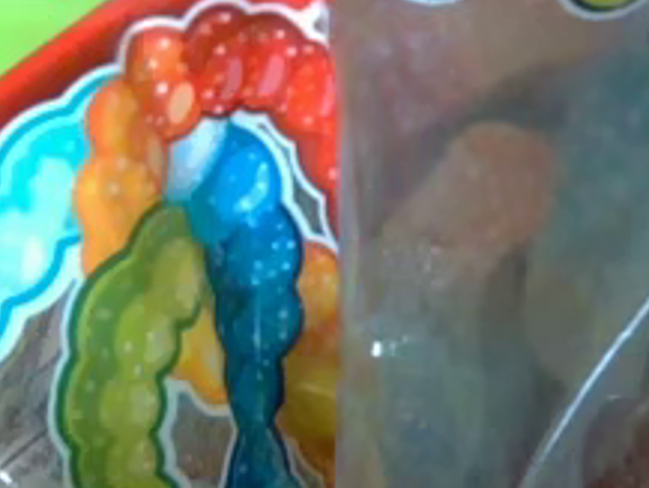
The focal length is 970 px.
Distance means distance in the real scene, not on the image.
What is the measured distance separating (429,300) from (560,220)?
1.5 cm

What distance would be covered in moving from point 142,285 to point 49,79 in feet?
0.07

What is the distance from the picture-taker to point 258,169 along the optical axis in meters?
0.10

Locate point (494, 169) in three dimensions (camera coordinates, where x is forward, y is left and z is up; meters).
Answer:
(0.092, -0.016, 0.007)

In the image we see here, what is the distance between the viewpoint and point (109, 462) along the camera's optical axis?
0.297ft

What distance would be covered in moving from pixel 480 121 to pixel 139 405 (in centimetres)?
4.1

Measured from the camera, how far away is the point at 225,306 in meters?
0.09

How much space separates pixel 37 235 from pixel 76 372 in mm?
12

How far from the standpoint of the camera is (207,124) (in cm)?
9.6

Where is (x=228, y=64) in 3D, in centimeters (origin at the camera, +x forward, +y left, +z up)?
(9.7, 0.9, 1.7)

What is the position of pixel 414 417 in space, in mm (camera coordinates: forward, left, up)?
(90, -9, -16)

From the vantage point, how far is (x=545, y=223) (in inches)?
3.60

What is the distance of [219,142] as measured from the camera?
0.10m

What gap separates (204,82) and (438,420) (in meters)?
0.04

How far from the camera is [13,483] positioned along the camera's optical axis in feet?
0.29

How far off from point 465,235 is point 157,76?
3.2 centimetres

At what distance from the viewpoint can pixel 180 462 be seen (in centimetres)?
9.2

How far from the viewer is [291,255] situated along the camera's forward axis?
0.311ft
